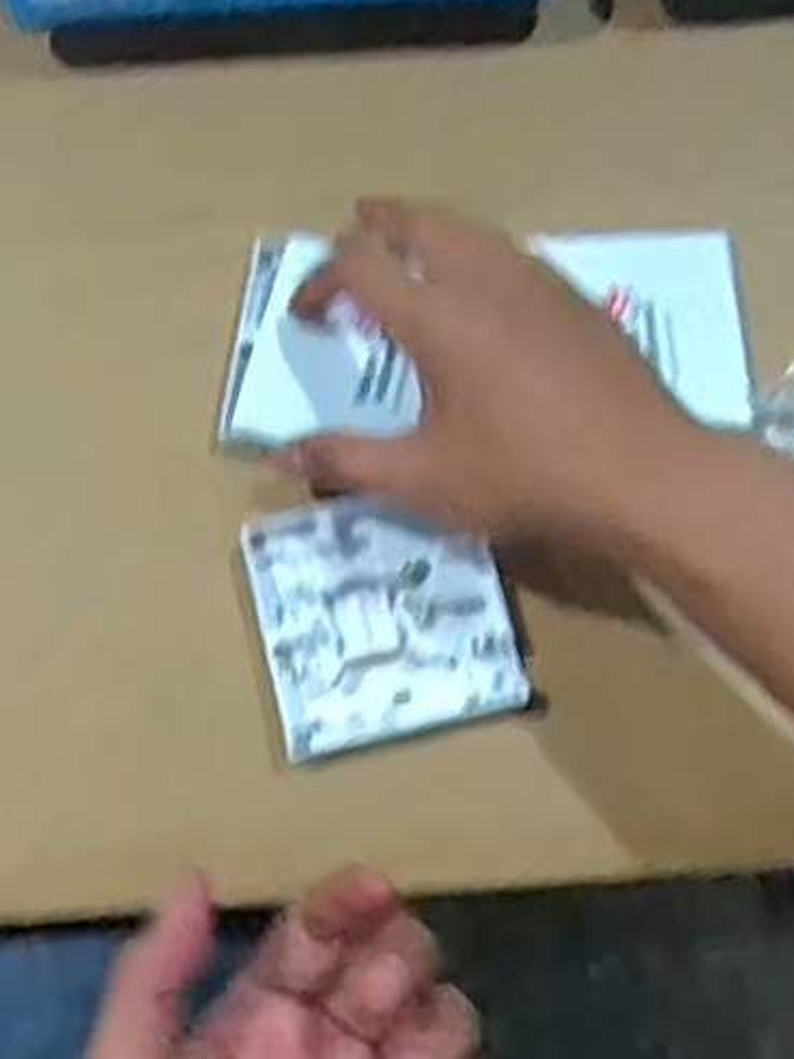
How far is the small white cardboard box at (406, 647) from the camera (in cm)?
49.2
